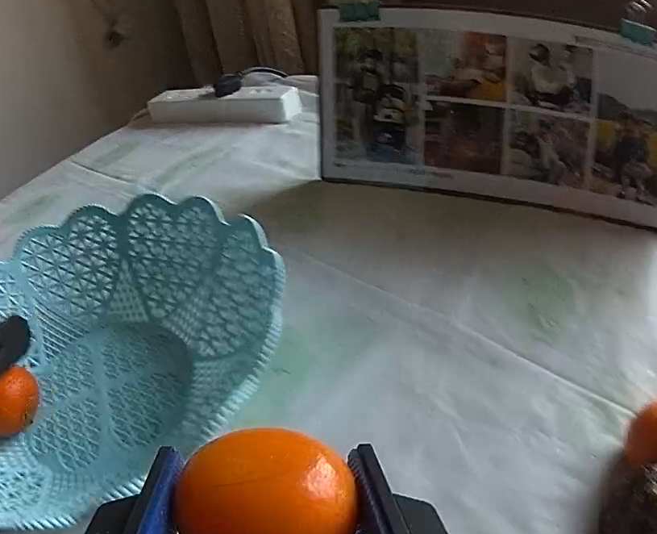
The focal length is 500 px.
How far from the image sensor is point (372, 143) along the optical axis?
14.92 inches

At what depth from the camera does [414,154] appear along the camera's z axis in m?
0.37

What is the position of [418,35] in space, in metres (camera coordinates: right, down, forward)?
(0.071, -0.173, 0.338)

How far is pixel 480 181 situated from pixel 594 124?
0.10 metres

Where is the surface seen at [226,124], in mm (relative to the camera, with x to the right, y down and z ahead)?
(-108, -160, 527)

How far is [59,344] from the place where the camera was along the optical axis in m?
0.27

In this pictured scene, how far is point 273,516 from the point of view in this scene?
0.280ft

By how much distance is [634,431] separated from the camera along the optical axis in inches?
7.02

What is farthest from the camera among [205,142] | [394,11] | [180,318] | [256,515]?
[205,142]

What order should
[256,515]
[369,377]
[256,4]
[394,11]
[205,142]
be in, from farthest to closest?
[256,4]
[205,142]
[394,11]
[369,377]
[256,515]

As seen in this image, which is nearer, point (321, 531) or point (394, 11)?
point (321, 531)

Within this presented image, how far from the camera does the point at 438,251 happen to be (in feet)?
1.04

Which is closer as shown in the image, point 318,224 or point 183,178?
point 318,224

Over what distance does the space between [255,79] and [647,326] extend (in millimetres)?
494

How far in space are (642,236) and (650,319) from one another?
94mm

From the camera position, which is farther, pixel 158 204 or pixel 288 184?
pixel 288 184

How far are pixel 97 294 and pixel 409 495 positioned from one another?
22.1cm

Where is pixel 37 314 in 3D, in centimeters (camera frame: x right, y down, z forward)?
(-18.2, 2.6, 27.2)

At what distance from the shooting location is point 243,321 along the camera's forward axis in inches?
9.54

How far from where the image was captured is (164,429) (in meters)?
0.22

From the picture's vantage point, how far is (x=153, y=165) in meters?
0.46

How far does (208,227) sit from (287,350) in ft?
0.27

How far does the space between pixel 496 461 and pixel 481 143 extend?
0.24 m
